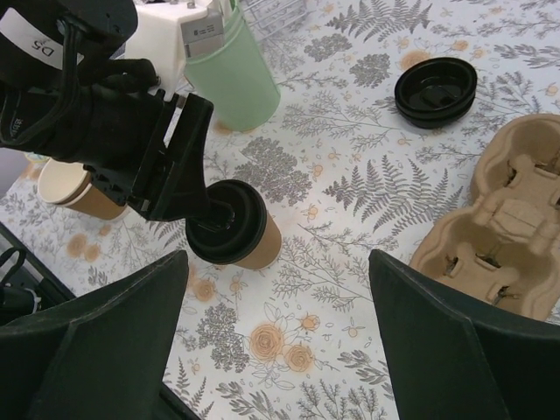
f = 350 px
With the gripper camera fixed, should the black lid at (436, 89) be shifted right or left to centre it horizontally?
left
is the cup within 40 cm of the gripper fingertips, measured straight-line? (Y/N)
Y
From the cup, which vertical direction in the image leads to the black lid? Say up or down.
up
